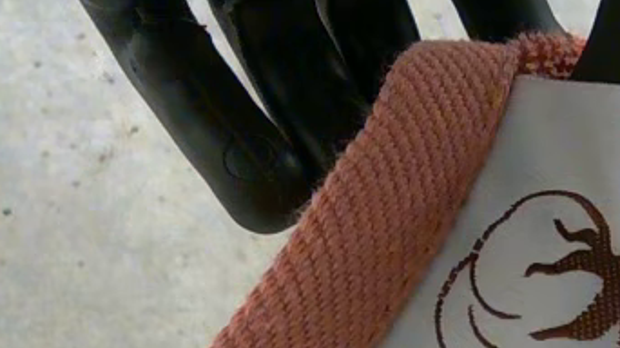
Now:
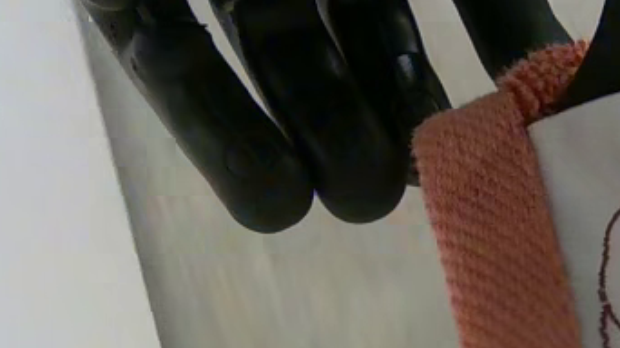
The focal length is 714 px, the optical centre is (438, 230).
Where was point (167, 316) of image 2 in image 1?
out of view
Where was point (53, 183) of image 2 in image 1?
out of view
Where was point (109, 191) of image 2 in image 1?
out of view
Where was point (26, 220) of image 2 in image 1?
out of view
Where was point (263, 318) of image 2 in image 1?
out of view
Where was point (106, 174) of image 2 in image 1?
out of view
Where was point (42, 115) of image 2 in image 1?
out of view
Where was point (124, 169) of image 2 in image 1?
out of view
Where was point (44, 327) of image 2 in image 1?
out of view
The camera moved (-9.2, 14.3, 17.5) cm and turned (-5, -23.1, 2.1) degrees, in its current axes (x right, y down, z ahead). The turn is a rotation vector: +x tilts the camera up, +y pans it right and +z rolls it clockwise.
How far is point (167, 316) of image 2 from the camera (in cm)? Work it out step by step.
Same point in image 1: out of view, so can't triangulate
Depth ≈ 62.6 cm
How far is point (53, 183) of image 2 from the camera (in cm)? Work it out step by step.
Same point in image 1: out of view, so can't triangulate
Depth ≈ 61.9 cm
